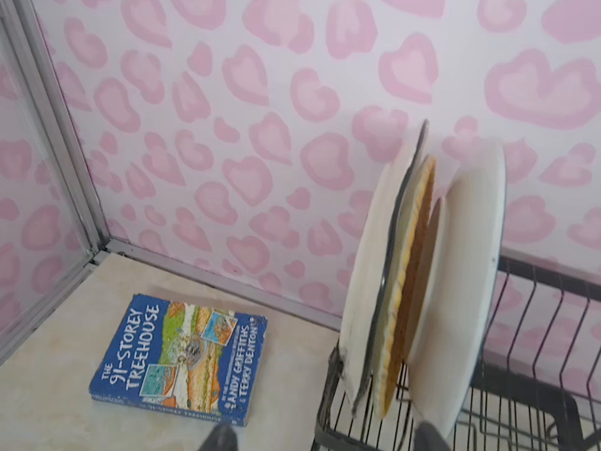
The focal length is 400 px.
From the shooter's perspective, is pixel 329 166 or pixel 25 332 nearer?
pixel 329 166

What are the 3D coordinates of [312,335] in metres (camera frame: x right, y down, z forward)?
(0.018, 0.151, 0.590)

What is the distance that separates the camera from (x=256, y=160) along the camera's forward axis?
516 mm

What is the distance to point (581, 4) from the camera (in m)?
0.307

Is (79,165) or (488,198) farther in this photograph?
(79,165)

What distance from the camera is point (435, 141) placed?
0.416 metres

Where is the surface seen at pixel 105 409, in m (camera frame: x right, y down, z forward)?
(-0.239, 0.211, 0.508)

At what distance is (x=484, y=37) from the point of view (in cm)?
34.6

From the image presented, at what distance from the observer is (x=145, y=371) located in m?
0.516

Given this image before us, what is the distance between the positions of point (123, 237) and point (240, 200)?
28.3cm

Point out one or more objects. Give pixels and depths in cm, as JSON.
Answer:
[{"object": "white round plate", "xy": [462, 294], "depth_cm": 20.1}, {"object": "yellow woven plate", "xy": [411, 281], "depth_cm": 23.6}]

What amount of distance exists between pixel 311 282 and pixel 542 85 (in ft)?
1.275

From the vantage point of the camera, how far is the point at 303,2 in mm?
386

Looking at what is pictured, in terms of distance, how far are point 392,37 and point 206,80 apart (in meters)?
0.224

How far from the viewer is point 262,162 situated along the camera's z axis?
517 millimetres

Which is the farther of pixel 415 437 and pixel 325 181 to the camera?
pixel 325 181

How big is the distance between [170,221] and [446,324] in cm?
52.9

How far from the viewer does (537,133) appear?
373mm
